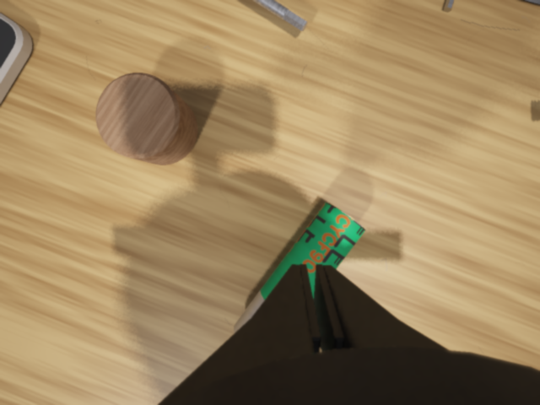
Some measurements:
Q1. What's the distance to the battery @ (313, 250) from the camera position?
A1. About 120 mm

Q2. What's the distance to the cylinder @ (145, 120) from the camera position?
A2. About 114 mm

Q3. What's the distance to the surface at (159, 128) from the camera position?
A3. About 114 mm

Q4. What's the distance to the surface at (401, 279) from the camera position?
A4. About 139 mm

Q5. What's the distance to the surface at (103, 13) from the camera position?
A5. About 141 mm

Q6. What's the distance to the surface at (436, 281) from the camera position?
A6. About 138 mm

